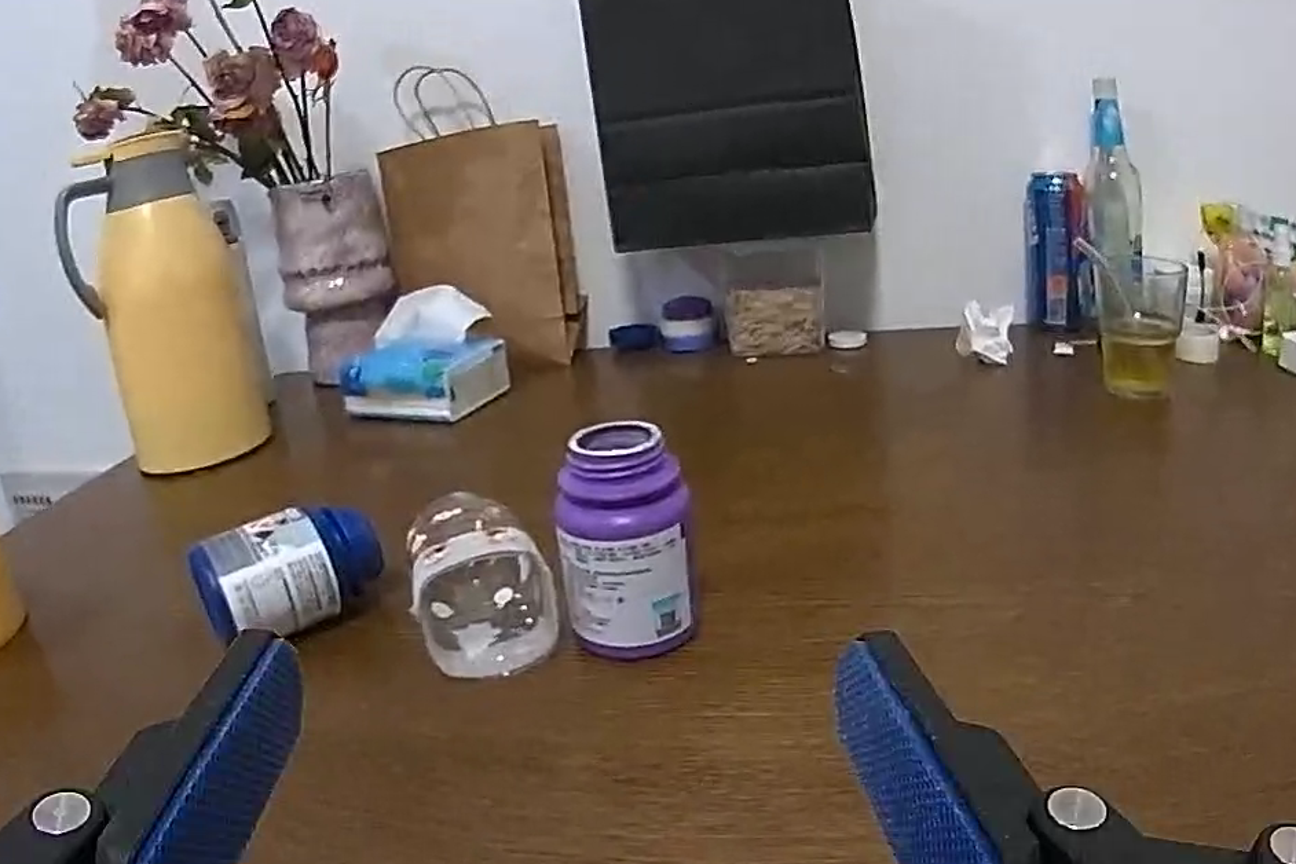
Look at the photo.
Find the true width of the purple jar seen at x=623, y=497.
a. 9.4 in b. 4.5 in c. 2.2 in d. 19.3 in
c.
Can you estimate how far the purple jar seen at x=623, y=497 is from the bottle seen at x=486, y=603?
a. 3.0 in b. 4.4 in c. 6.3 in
a.
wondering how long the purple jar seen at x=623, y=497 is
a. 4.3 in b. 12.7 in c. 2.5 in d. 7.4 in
a.
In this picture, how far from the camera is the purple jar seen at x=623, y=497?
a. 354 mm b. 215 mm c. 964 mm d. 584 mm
a.
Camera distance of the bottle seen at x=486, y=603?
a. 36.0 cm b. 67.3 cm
a.
